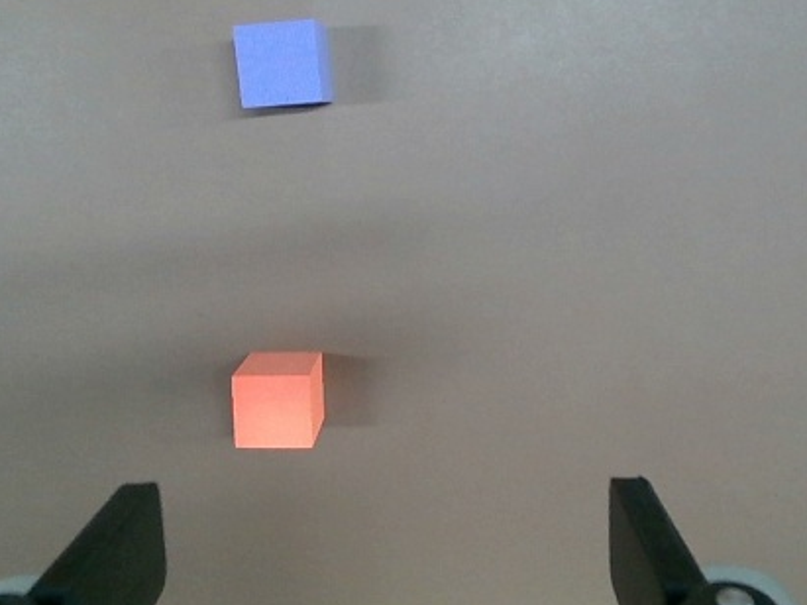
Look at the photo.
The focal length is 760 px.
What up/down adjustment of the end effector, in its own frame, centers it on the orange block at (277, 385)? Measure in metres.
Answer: Down by 0.12 m.
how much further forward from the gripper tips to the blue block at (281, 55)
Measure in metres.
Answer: 0.40 m.
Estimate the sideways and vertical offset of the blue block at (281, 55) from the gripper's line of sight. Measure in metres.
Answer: Left by 0.10 m, up by 0.13 m.
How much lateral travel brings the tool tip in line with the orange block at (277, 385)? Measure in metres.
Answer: Left by 0.11 m.
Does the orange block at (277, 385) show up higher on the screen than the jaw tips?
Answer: Yes.
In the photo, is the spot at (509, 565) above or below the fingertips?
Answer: Below.
